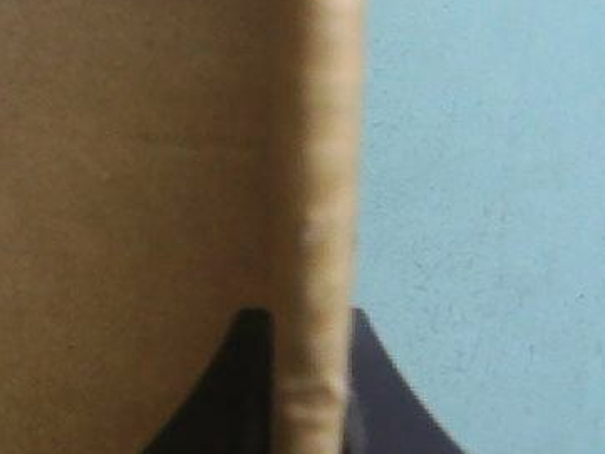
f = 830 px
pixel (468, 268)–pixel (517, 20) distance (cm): 16.8
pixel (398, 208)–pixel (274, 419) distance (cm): 38.1
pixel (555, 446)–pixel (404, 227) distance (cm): 13.6
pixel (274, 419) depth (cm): 9.4
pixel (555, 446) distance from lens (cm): 44.5
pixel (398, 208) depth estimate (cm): 46.9
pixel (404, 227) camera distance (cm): 46.6
